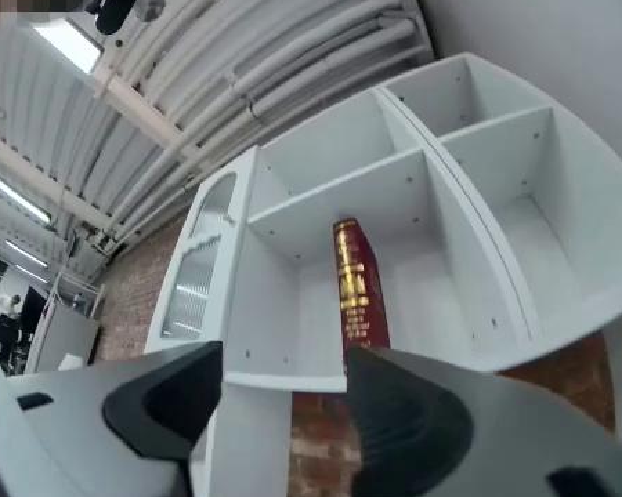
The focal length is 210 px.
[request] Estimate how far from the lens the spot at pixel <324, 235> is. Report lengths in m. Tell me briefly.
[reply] Roughly 0.504m.
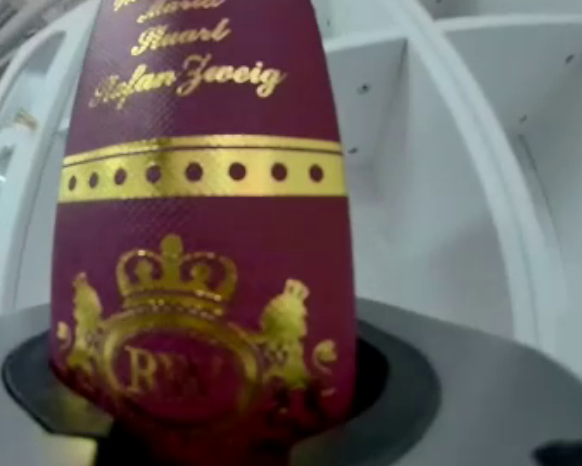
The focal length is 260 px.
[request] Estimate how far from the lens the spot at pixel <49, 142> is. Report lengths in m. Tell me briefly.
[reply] Roughly 0.199m.
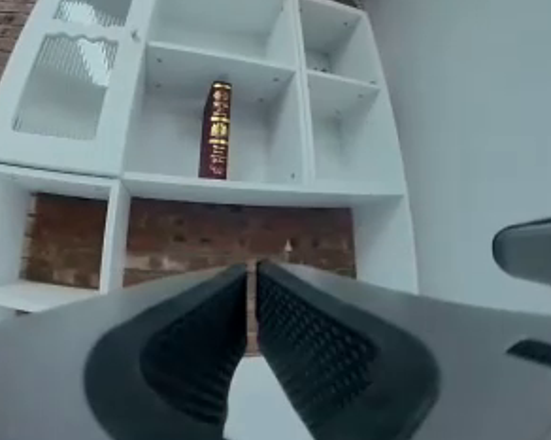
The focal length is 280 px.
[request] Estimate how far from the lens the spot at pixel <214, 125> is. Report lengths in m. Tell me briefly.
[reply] Roughly 0.642m.
